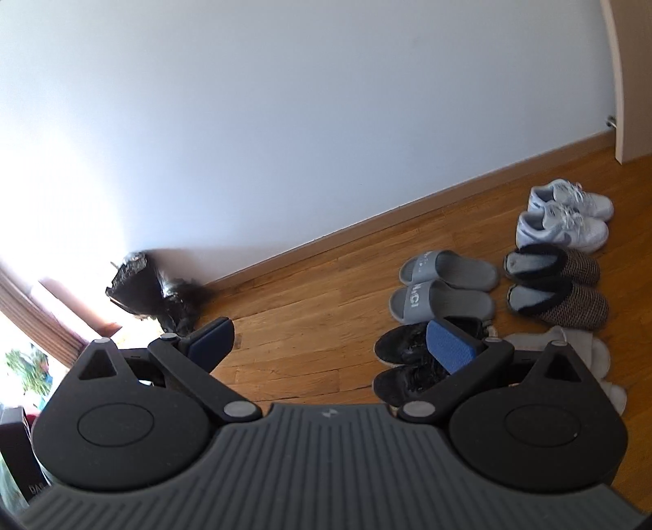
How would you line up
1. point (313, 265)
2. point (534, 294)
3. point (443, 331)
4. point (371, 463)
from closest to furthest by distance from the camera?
point (371, 463) < point (443, 331) < point (534, 294) < point (313, 265)

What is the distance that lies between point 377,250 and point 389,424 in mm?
862

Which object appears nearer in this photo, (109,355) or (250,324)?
(109,355)

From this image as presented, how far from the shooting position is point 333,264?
0.964 meters

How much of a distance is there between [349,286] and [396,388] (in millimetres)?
364

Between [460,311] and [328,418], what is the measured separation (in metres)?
0.645

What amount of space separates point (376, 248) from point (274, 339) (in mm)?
414

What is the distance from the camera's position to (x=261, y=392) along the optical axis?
2.533ft

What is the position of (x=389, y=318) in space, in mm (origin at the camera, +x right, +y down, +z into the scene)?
(144, 142, 736)

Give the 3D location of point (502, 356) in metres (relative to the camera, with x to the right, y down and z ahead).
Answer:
(0.053, 0.030, 0.080)

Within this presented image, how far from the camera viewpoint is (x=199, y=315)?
116.9 cm

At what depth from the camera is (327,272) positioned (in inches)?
37.52

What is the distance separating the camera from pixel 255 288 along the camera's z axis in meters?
1.087

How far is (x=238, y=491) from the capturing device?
39mm

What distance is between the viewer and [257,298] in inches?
41.06

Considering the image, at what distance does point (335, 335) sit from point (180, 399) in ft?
2.436

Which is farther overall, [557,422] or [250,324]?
[250,324]

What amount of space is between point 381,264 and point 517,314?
1.349 feet

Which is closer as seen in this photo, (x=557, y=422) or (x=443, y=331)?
(x=557, y=422)

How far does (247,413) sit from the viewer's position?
60 millimetres

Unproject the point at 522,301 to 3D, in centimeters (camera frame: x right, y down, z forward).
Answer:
(40.2, 8.6, 54.4)

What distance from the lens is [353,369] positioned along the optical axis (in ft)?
2.264

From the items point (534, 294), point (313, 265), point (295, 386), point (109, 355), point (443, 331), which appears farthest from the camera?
point (313, 265)
